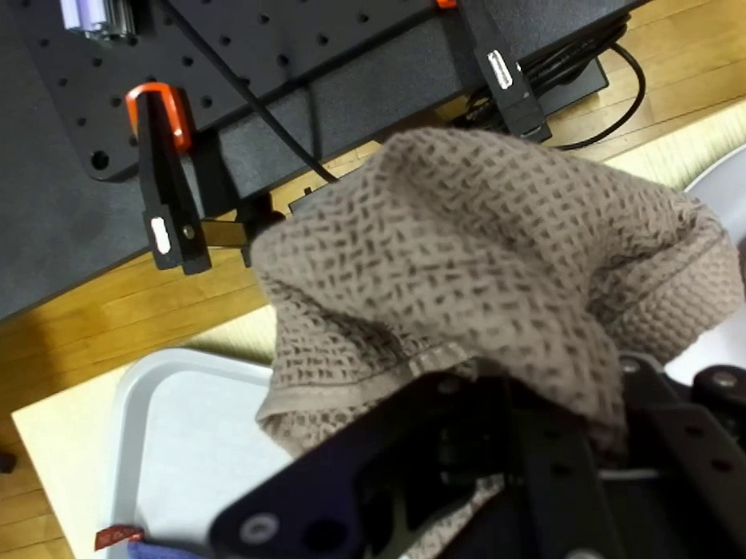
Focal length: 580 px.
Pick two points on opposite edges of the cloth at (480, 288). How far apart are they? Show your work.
Real size ~ 12.9 cm
Opposite edges: (265, 294), (743, 282)
Size in the image = sqrt((743 - 265)**2 + (294 - 282)**2) = 478 px
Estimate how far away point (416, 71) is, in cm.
32.9
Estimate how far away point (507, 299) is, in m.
0.12
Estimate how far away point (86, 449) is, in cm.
45.9
